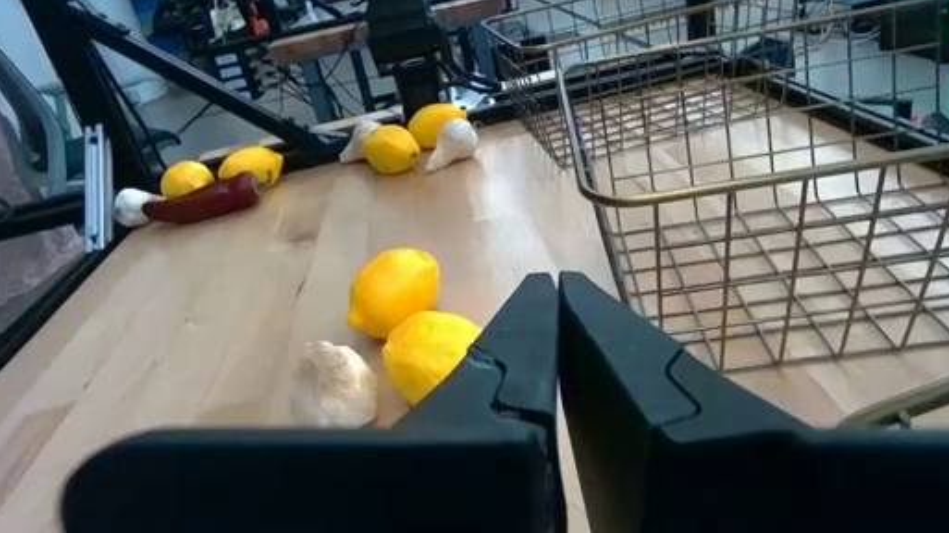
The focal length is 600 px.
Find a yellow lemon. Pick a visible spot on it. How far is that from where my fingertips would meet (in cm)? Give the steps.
Where the fingertips would meet: pixel (552, 302), depth ≈ 10.9 cm
Yellow lemon: pixel (391, 145), depth ≈ 63.4 cm
Ahead = object depth - fingertip depth = 63.4 - 10.9 = 52.5 cm
Right of the fingertips ≈ -11.9 cm
Down from the fingertips ≈ -7.7 cm
Straight-line distance = √(ahead² + right² + down²) = √(52.5² + (-11.9)² + (-7.7)²) = 54.4 cm
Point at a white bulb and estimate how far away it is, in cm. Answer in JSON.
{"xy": [333, 395], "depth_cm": 31.0}
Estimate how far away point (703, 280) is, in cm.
36.3
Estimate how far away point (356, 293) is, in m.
0.372
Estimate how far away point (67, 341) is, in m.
0.467
